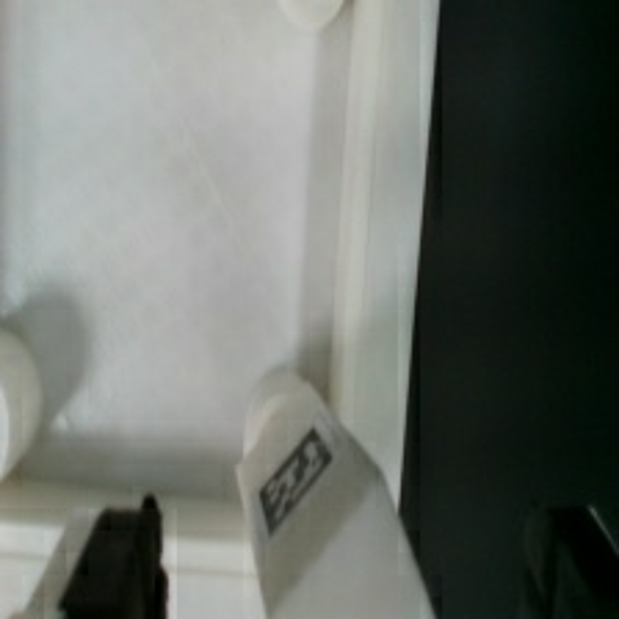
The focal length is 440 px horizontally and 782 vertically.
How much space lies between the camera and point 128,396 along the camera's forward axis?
181 millimetres

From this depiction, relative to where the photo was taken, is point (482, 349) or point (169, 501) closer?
point (169, 501)

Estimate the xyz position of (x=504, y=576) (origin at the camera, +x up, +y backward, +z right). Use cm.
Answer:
(-7.4, -21.3, 9.3)

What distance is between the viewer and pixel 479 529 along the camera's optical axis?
0.688 feet

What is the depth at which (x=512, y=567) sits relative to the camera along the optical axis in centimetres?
21.4

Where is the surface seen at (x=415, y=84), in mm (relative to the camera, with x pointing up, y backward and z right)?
(46, -161, 37)

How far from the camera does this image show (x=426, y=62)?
16.1 cm

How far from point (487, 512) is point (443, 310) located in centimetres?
6.1

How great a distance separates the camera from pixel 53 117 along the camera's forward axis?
0.561 ft

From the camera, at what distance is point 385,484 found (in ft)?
0.319

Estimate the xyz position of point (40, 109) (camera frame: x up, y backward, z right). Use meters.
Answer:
(0.043, -0.170, -0.107)

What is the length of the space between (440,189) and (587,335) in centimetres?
8.5

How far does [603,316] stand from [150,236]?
0.210 meters

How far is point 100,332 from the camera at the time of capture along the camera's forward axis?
0.178 metres

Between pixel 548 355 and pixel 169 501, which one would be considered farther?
pixel 548 355

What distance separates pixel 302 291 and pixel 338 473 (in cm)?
8.4

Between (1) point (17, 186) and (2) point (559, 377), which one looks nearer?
(1) point (17, 186)

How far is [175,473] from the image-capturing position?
0.607 feet

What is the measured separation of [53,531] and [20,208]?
7.2 centimetres

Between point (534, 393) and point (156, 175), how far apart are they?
18.0cm

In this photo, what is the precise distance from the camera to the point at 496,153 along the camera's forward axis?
19.8cm
